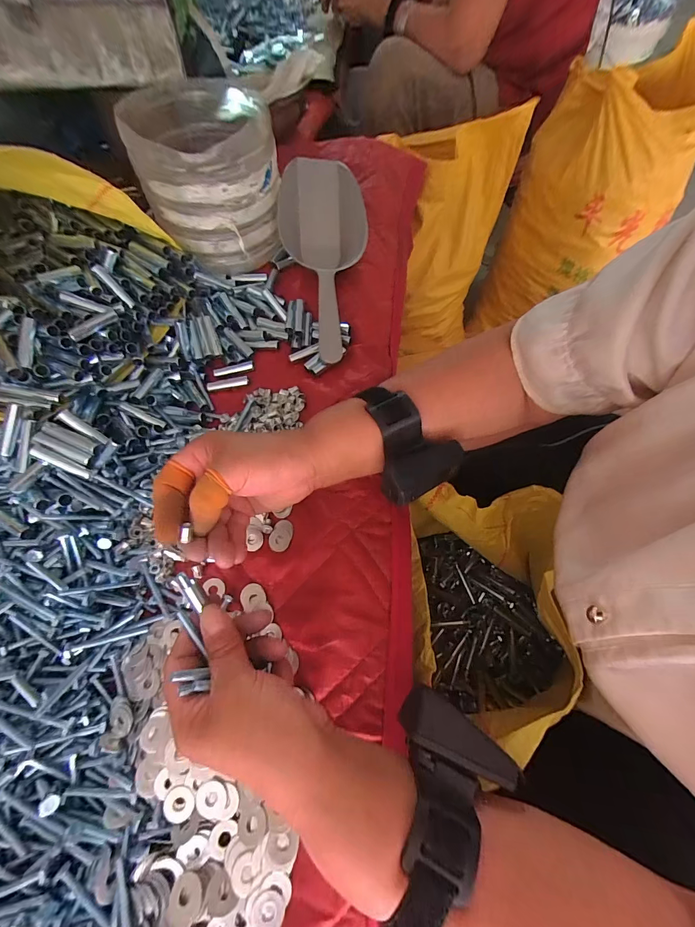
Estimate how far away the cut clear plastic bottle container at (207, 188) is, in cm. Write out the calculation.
Opposite edges: (216, 78), (216, 272)
Real size ≈ 23.6 cm
Apparent size = 272 - 78 = 194 px
Focal length ≈ 360 px
Depth = focal length * real size / apparent size = 360 * 23.6 / 194 = 43.8 cm
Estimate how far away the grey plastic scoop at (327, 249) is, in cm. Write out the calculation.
Opposite edges: (323, 158), (323, 363)
Real size ≈ 25.1 cm
Apparent size = 363 - 158 = 205 px
Depth = focal length * real size / apparent size = 360 * 25.1 / 205 = 44.1 cm
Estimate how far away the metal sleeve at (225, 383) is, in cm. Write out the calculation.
Opposite edges: (206, 388), (249, 379)
Real size ≈ 5.0 cm
Apparent size = sqrt((249 - 206)^2 + (388 - 379)^2) = 44 px
Depth = focal length * real size / apparent size = 360 * 5.0 / 44 = 40.9 cm
